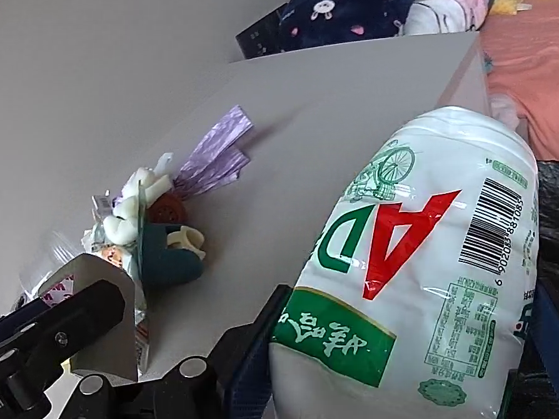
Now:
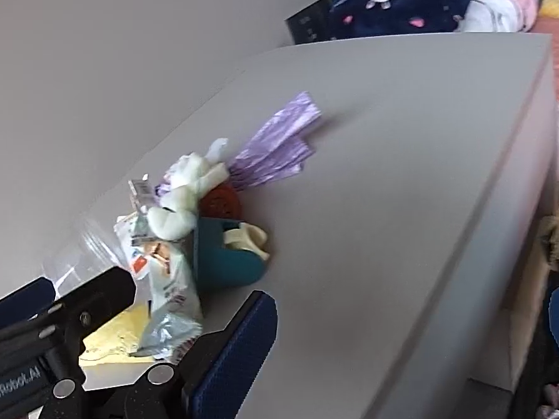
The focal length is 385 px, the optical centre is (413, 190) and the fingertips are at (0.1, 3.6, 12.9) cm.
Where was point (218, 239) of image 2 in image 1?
[162, 241]
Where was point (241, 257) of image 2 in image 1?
[180, 256]
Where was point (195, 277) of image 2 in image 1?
[140, 275]
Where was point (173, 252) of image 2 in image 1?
[124, 255]
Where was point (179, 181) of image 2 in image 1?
[128, 192]
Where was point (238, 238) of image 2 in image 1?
[178, 239]
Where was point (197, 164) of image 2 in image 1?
[144, 177]
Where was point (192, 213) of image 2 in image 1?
[139, 220]
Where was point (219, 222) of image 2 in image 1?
[164, 227]
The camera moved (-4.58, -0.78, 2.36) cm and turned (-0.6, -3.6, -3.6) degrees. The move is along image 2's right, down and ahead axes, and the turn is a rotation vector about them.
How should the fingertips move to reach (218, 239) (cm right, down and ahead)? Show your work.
Match in image 1: (162, 241)
Lens distortion: too large to triangulate
Depth ≈ 22.6 cm
Right of the camera ≈ -12.7 cm
Down from the camera ≈ 3.2 cm
Offset = (right, down, depth) - fingertips = (-12.7, 3.2, 22.6) - (0.1, 3.6, 12.9) = (-12.8, -0.4, 9.7) cm
Between the fingers? no
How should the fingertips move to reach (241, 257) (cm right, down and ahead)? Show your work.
Match in image 1: (180, 256)
Lens distortion: too large to triangulate
Depth ≈ 22.8 cm
Right of the camera ≈ -11.1 cm
Down from the camera ≈ 4.3 cm
Offset = (right, down, depth) - fingertips = (-11.1, 4.3, 22.8) - (0.1, 3.6, 12.9) = (-11.2, 0.7, 9.9) cm
Between the fingers? no
